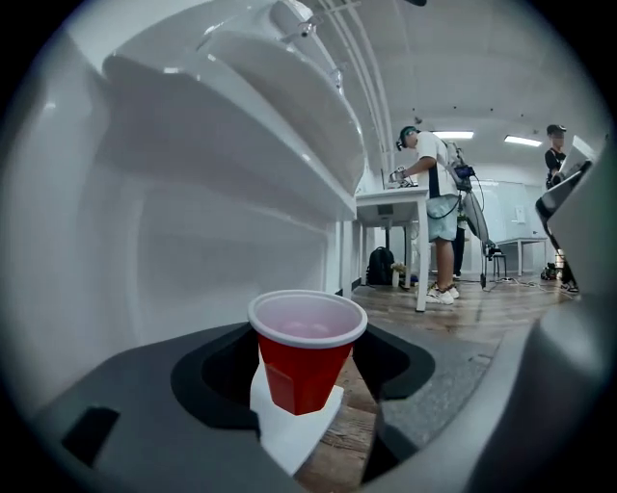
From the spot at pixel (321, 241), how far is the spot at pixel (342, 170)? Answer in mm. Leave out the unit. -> 113
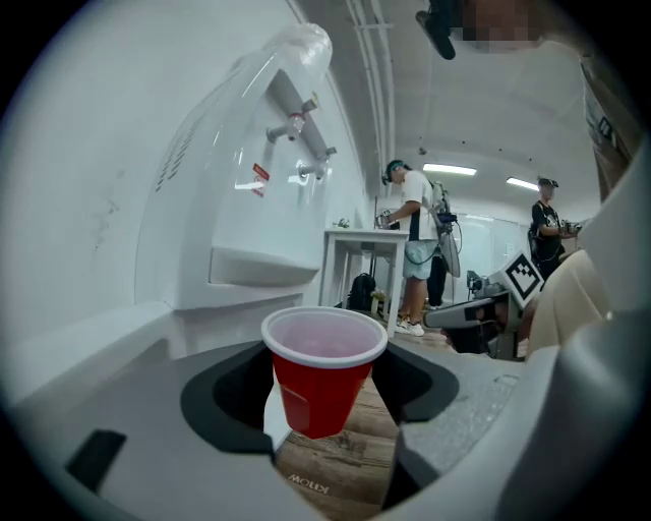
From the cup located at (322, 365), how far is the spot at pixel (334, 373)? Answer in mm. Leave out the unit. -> 10
